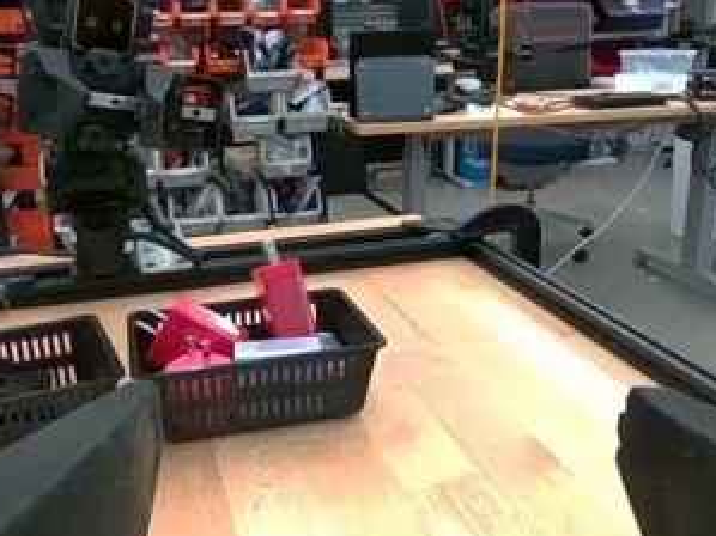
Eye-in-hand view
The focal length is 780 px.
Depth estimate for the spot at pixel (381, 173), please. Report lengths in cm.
393 centimetres.
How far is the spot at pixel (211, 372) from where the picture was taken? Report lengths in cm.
44 centimetres.
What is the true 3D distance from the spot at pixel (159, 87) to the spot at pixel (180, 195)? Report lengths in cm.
177 centimetres.
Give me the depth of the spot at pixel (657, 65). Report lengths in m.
2.85 metres.
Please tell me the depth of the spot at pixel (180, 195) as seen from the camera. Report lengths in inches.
89 inches.
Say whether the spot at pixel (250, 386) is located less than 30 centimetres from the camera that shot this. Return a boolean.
False
